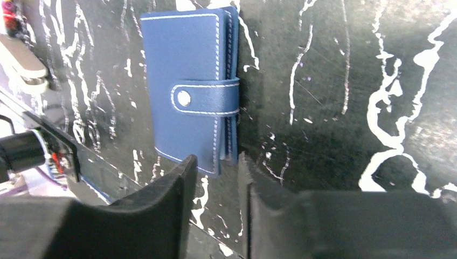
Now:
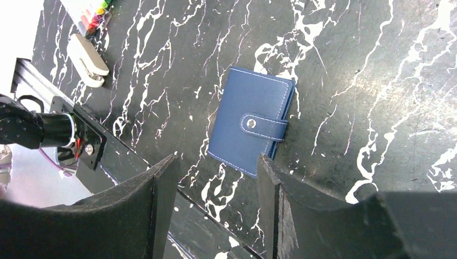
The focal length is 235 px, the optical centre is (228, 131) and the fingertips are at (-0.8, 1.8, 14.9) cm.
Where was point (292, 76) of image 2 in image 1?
[231, 1]
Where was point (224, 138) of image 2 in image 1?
[161, 127]
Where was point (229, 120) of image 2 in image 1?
[160, 98]
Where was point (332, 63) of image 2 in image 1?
out of view
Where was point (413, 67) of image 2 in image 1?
out of view
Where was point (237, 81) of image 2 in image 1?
[152, 35]
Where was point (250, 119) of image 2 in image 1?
[181, 92]
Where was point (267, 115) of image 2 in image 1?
[201, 79]
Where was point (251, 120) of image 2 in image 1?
[183, 92]
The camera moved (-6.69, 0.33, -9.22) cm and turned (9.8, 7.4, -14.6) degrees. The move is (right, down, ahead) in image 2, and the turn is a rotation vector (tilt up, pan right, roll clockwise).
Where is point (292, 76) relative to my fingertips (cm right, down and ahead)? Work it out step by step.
In image 1: (231, 1)
Lens distortion: small
Corrected for the turn = (231, 1) rotated by (-9.8, -7.4, 14.6) degrees = (227, 50)
Disparity in x = 227 - 292 = -65 px
Pixels from centre = 227 - 228 = -1 px
Depth = (focal length · move right - pixels from centre · move ahead) / disparity = (235 · (-6.69) - (-1) · (-9.22)) / (-65) = (-1572.15 - 9.22) / (-65) = -1581.37 / (-65) = 24.3 cm
Right of the camera = (x - centre x) · depth / focal length = (292 - 228) · 24.3 / 235 = 6.6 cm
Down from the camera = (y - centre y) · depth / focal length = (76 - 131) · 24.3 / 235 = -5.7 cm
Offset = (right, down, depth) - fingertips = (6.6, -5.7, 24.3) - (-0.8, 1.8, 14.9) = (7.4, -7.5, 9.4) cm
Is that point where the fingertips would close? no
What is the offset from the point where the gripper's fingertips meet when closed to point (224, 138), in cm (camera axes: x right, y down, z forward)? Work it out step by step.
In image 1: (161, 127)
Lens distortion: small
Corrected for the turn = (161, 127) rotated by (-9.8, -7.4, 14.6) degrees = (125, 146)
Disparity in x = 125 - 224 = -99 px
Pixels from centre = 125 - 228 = -103 px
Depth = (focal length · move right - pixels from centre · move ahead) / disparity = (235 · (-6.69) - (-103) · (-9.22)) / (-99) = (-1572.15 - 949.66) / (-99) = -2521.81 / (-99) = 25.5 cm
Right of the camera = (x - centre x) · depth / focal length = (224 - 228) · 25.5 / 235 = -0.4 cm
Down from the camera = (y - centre y) · depth / focal length = (138 - 131) · 25.5 / 235 = 0.8 cm
Offset = (right, down, depth) - fingertips = (-0.4, 0.8, 25.5) - (-0.8, 1.8, 14.9) = (0.4, -1.0, 10.6) cm
Is that point where the fingertips would close? no
